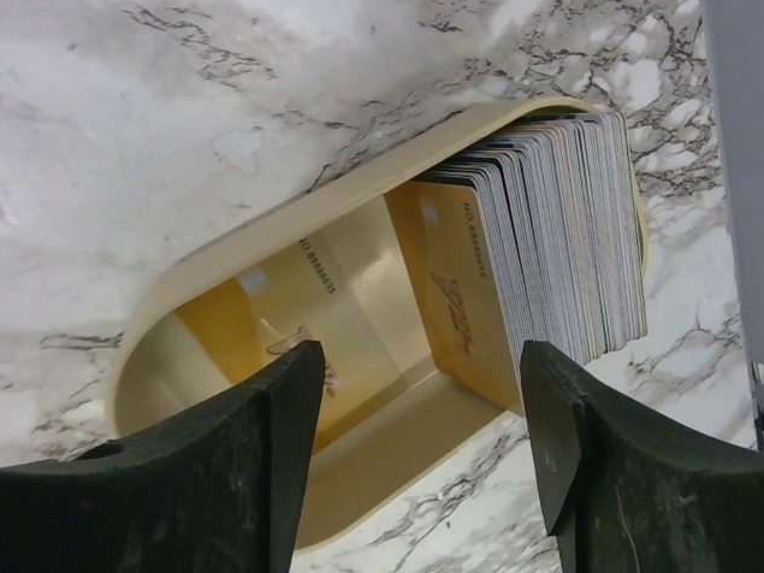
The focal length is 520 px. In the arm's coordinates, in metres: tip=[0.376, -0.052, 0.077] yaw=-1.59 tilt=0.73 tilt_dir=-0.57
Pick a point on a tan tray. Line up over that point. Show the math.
Tan tray: at (420, 417)
Where the gripper would land: (362, 298)
Gap right in the image ≈ 0.019 m
Gap up in the image ≈ -0.050 m
Image right, in the arm's axes = (cos(yaw), sin(yaw)) = (cos(-1.59), sin(-1.59)) = (-0.019, -1.000)
Image up, in the arm's axes = (-sin(yaw), cos(yaw)) = (1.000, -0.019)
Move = gap right × image right + gap up × image up = 0.019 × (-0.019, -1.000) + (-0.050) × (1.000, -0.019) = (-0.050, -0.018) m
New position = tip + move = (0.376, -0.052) + (-0.050, -0.018) = (0.326, -0.070) m
Length of the move = √((-0.050)² + (-0.018)²) = 0.053 m
Lined up to begin with (within 0.02 m)? 0.053 ≥ 0.02, so no
